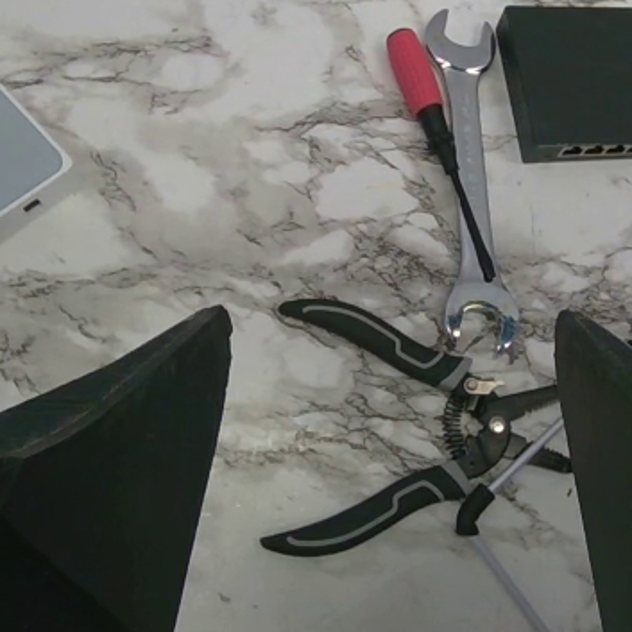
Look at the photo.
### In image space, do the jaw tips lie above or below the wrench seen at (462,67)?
below

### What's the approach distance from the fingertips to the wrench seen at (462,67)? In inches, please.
11.2 in

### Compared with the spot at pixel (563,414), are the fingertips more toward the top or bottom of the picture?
top

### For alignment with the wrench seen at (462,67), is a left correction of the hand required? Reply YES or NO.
NO

